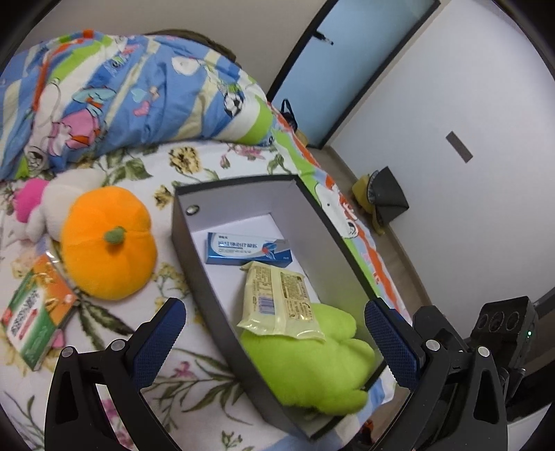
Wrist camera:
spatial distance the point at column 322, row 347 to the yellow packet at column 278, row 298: 3.3 inches.
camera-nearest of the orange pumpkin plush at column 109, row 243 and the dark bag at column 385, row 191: The orange pumpkin plush.
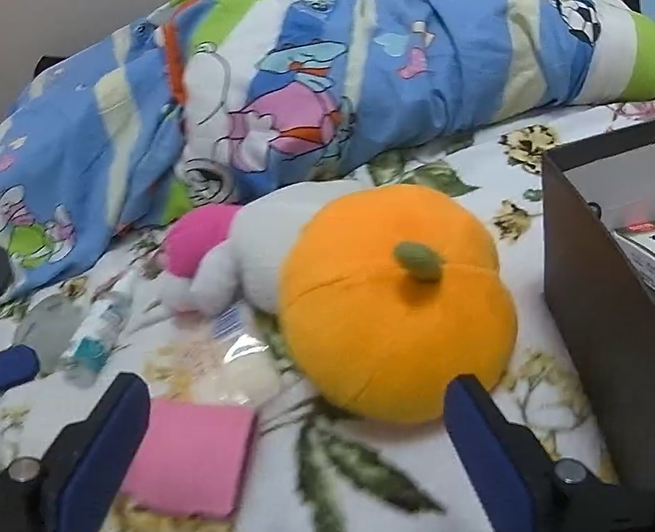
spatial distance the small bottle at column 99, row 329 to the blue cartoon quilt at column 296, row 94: 11.8 inches.
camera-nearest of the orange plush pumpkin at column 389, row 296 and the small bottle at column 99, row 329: The orange plush pumpkin.
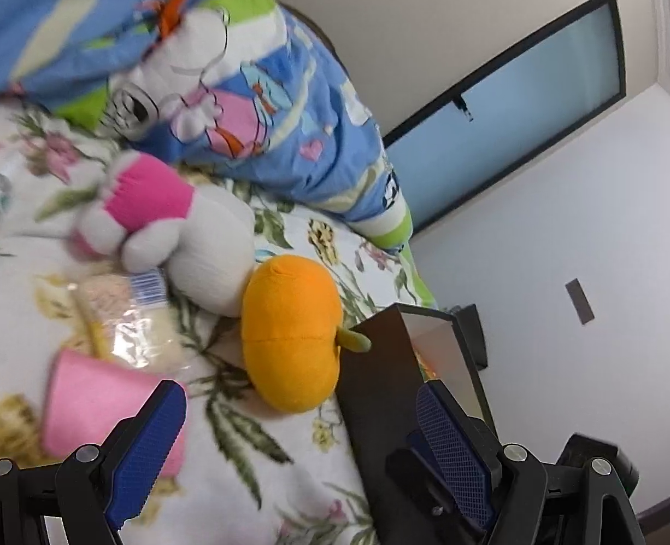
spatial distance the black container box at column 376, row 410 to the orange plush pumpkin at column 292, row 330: 6.5 inches.
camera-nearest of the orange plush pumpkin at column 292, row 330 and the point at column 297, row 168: The orange plush pumpkin at column 292, row 330.
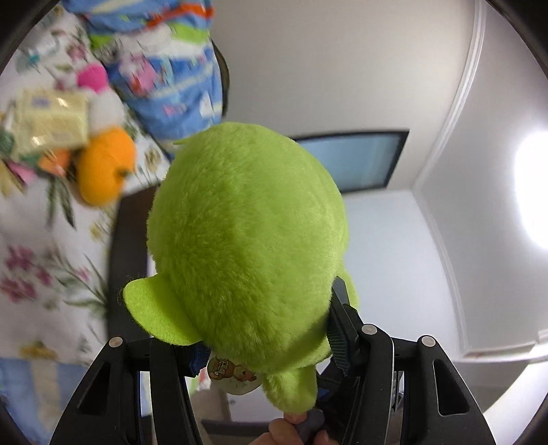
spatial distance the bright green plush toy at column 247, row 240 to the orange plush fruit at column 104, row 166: 13.5 inches.
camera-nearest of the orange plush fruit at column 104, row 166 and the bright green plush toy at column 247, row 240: The bright green plush toy.
